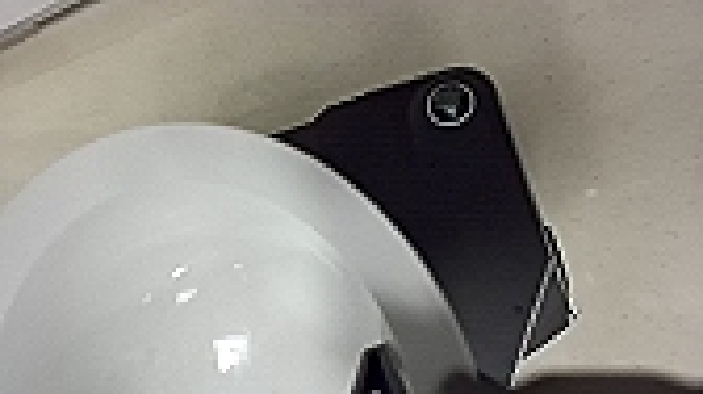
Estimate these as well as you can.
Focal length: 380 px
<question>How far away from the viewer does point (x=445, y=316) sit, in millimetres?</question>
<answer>140 millimetres</answer>
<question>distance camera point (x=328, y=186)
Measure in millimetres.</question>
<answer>150 millimetres</answer>
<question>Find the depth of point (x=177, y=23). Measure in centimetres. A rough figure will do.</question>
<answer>93 centimetres</answer>
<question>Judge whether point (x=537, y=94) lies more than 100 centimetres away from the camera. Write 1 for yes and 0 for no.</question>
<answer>0</answer>
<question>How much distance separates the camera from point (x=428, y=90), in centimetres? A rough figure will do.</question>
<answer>44 centimetres</answer>
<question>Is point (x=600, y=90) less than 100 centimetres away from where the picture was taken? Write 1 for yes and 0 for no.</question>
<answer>1</answer>
